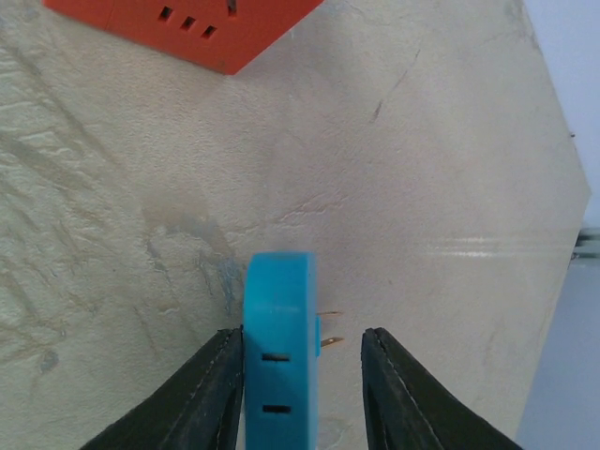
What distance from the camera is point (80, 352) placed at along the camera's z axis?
0.104 meters

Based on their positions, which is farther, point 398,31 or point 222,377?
point 398,31

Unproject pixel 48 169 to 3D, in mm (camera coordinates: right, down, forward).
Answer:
(-71, -15, 102)

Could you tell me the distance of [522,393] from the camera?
0.265 metres

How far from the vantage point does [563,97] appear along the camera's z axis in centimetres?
33.5

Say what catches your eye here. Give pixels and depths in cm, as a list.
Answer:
- cyan plug [278, 366]: 9.3 cm

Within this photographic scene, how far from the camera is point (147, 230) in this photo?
117mm

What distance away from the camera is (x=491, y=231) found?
0.248m

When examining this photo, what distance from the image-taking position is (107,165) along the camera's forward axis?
4.36 inches

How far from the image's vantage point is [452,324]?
0.215 metres

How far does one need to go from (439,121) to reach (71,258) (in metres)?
0.199

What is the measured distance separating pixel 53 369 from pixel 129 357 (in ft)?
0.064

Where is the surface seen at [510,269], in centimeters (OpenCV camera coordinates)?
(15.1, 3.3, 26.2)

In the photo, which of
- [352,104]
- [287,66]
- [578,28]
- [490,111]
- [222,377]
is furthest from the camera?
[578,28]

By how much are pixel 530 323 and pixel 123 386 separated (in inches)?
11.24

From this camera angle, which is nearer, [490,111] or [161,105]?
[161,105]

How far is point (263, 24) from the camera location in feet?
0.337

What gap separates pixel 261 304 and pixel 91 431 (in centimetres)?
6.4
